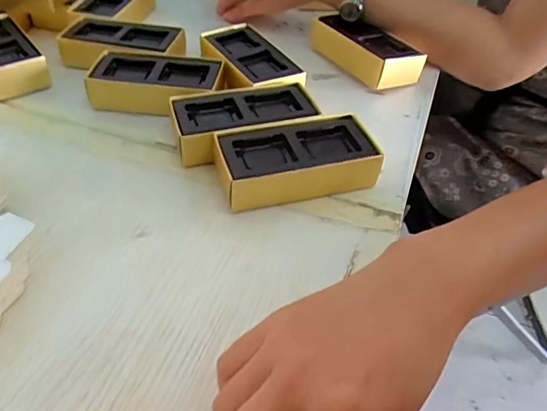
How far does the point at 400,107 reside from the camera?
1.515ft

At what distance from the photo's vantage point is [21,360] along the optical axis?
10.05 inches

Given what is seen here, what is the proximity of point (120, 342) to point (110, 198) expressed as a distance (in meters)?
0.122

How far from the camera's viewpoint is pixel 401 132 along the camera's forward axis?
43.8 cm

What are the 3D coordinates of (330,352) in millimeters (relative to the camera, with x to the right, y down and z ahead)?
(23, 59, 194)

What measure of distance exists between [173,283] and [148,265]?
2.2cm

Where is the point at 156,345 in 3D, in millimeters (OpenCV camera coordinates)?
(-67, 80, 272)

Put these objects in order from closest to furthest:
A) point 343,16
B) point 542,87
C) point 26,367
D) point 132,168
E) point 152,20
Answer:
point 26,367 < point 132,168 < point 343,16 < point 152,20 < point 542,87

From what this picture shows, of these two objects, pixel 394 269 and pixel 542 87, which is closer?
pixel 394 269

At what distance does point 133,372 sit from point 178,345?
0.028 m

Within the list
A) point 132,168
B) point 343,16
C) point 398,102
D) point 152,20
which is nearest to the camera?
point 132,168

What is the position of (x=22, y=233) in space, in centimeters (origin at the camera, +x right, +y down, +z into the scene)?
(-15.5, 1.7, 29.1)

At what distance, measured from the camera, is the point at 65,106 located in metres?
0.436

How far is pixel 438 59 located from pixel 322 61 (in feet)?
0.393

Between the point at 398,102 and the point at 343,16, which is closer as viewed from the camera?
the point at 398,102

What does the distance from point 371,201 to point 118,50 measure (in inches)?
10.80

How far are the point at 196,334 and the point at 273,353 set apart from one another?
3.59 inches

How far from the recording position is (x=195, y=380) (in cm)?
25.8

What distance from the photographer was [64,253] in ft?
1.028

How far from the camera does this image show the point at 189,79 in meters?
0.442

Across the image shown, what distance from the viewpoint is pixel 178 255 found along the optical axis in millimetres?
323

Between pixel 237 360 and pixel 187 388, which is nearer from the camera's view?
pixel 237 360

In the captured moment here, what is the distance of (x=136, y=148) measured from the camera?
1.301ft
